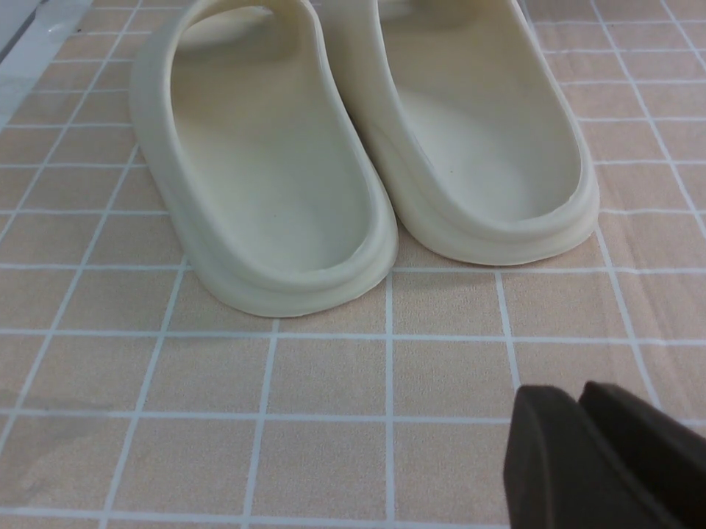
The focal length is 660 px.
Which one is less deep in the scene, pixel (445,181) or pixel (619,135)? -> Pixel (445,181) is nearer the lens.
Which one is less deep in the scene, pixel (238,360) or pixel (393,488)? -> Pixel (393,488) is nearer the lens.
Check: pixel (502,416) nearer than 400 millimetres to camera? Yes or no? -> Yes.
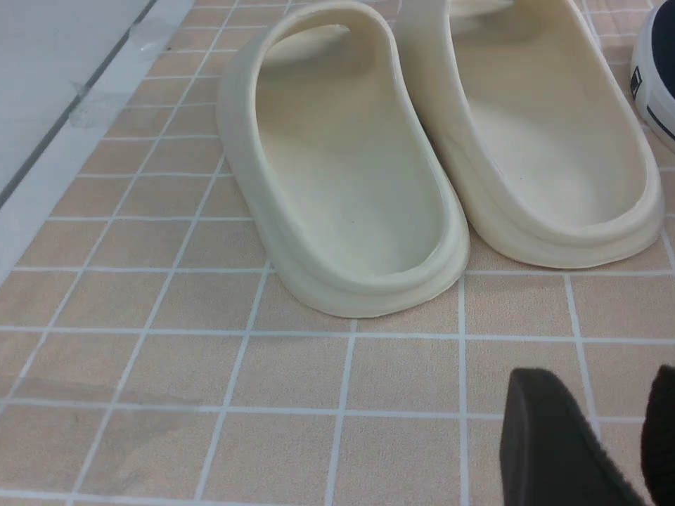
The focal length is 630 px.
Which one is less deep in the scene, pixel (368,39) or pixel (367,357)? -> Pixel (367,357) is nearer the lens.
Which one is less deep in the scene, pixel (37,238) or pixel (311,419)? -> Pixel (311,419) is nearer the lens.
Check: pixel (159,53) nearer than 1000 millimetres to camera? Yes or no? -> Yes.
